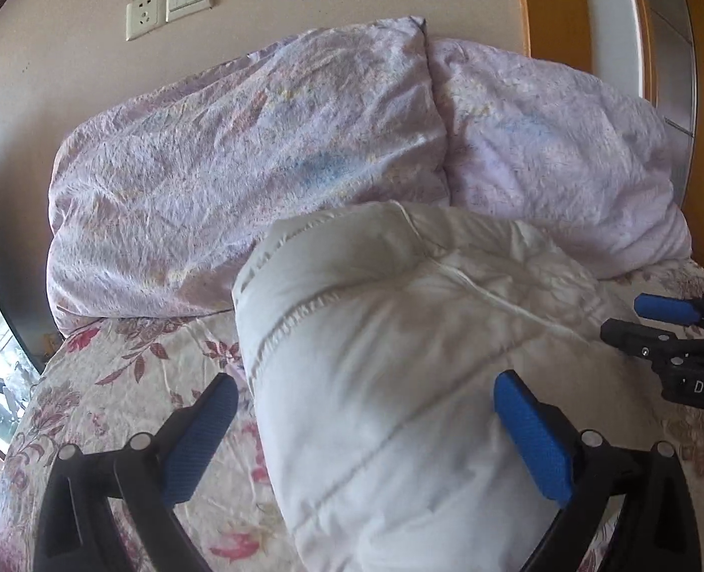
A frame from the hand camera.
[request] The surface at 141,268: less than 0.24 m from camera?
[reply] no
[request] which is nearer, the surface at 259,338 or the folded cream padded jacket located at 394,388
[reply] the folded cream padded jacket located at 394,388
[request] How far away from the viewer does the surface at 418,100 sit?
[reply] 0.296 m
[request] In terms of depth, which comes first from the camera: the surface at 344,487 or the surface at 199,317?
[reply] the surface at 344,487
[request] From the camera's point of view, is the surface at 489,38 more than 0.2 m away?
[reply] yes
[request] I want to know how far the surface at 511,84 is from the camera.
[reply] 0.309 m
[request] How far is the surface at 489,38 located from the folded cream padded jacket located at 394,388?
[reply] 0.541 m
